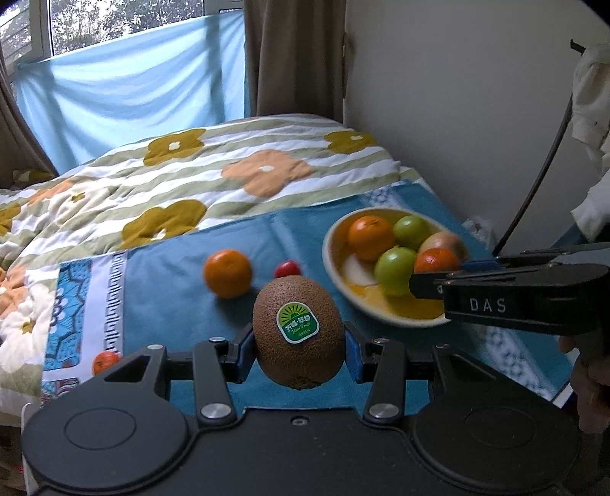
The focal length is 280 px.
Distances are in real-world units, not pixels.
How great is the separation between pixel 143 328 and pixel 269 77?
1.37 m

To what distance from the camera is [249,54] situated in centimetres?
113.4

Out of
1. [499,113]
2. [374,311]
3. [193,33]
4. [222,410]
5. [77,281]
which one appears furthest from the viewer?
[193,33]

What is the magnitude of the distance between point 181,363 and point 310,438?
0.06m

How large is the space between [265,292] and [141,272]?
28.8 cm

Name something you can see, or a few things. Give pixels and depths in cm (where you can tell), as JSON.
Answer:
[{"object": "brown kiwi", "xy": [298, 336], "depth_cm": 12.1}, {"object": "small orange fruit", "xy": [106, 362]}, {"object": "bowl", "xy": [331, 263], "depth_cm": 32.0}]

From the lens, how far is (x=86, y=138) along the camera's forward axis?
3.627 feet

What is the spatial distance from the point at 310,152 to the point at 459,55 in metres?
0.67

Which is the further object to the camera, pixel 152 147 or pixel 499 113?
pixel 152 147

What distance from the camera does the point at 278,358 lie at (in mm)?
122

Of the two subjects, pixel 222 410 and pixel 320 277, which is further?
pixel 320 277

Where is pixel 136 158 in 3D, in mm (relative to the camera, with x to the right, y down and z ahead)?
(-682, -439, 983)

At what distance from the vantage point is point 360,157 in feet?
3.09

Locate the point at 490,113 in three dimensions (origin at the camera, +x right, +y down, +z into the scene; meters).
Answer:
(0.604, -0.479, 0.659)

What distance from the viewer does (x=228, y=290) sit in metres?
0.30

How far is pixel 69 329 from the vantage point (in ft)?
0.90

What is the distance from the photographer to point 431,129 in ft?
3.04

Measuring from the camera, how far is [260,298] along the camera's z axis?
140 millimetres
